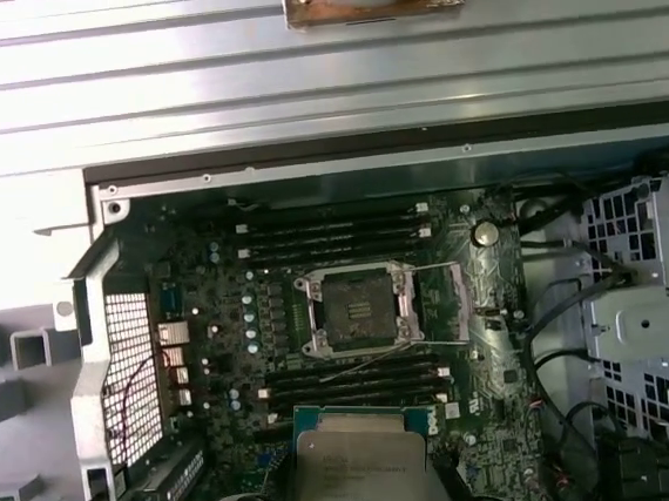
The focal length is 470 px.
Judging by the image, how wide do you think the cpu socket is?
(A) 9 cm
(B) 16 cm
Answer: (A)
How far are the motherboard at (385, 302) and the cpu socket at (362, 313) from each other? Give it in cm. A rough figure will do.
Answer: 2 cm
